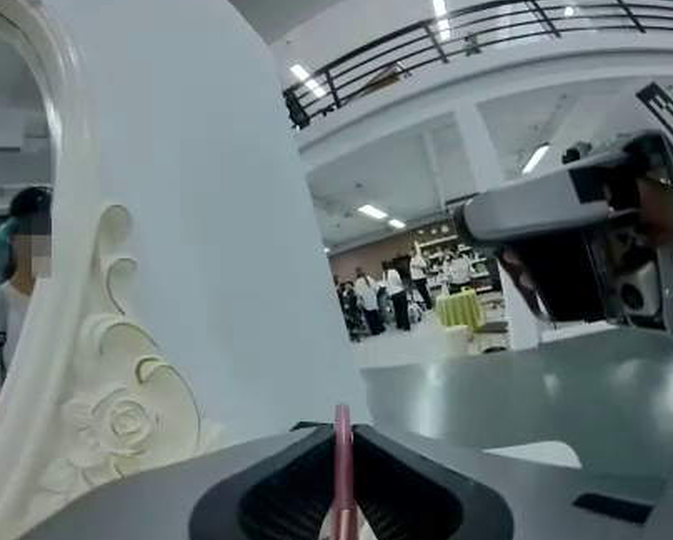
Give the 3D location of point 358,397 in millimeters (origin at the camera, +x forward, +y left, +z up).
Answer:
(736, -72, -407)

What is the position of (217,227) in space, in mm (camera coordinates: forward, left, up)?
(418, 208, 77)

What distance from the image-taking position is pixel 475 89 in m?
1.986

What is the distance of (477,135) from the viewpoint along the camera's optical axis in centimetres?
202.6

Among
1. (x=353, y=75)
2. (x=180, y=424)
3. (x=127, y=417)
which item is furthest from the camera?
(x=353, y=75)

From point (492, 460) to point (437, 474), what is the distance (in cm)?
2.1

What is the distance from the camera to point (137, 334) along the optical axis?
221 millimetres

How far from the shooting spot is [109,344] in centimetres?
19.1

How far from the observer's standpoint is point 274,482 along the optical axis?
0.195 feet

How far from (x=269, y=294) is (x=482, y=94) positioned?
8.927ft

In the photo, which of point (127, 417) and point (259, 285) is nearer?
point (127, 417)

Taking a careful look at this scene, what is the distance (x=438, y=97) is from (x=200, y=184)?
8.632 feet

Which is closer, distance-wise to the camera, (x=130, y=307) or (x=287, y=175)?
(x=130, y=307)

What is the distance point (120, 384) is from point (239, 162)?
48.1 centimetres

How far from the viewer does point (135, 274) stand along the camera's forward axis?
241mm

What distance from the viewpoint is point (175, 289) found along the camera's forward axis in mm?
313

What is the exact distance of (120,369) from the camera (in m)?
0.196

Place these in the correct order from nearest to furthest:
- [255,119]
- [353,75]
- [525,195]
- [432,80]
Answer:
[525,195] < [255,119] < [432,80] < [353,75]

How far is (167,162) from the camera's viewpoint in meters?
0.348

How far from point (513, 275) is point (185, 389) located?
0.335 meters

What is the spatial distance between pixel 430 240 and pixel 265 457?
4917 millimetres

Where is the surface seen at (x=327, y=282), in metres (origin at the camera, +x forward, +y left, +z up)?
(0.764, 0.028, -0.038)
